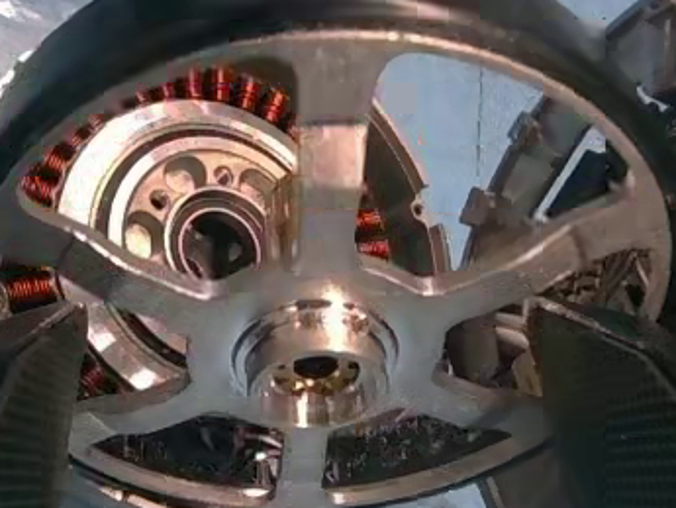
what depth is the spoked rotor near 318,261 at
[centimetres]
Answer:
It's about 8.9 cm away.
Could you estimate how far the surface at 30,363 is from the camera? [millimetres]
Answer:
It's about 77 mm away.
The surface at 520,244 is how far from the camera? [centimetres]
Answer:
Close to 9.7 cm.
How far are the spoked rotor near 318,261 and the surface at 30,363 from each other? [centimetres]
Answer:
Approximately 3.4 cm.
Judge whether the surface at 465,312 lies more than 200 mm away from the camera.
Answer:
No.
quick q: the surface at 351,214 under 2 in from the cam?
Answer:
No.
